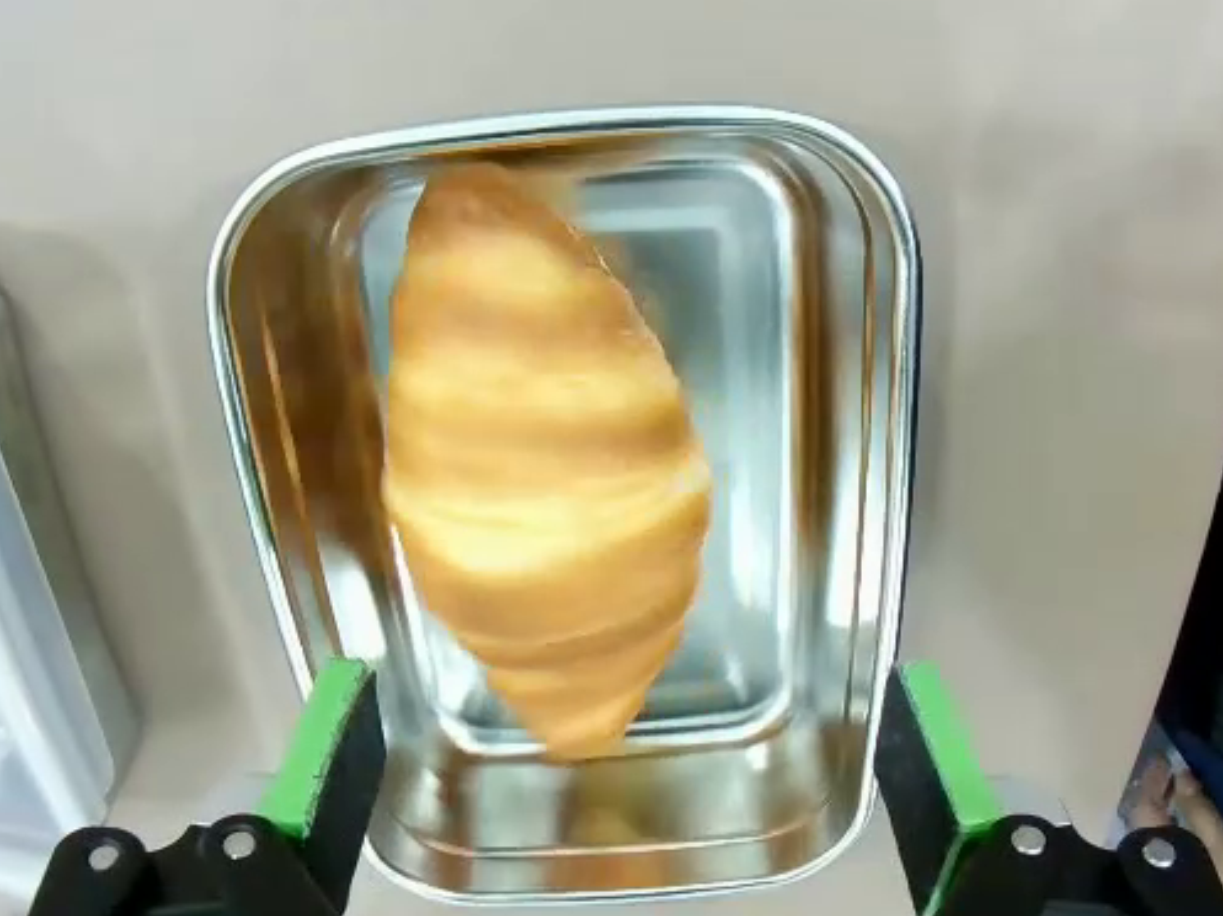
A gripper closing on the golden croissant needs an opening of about 0.065 metres.
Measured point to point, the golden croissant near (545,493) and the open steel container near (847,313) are 0.071 metres apart.
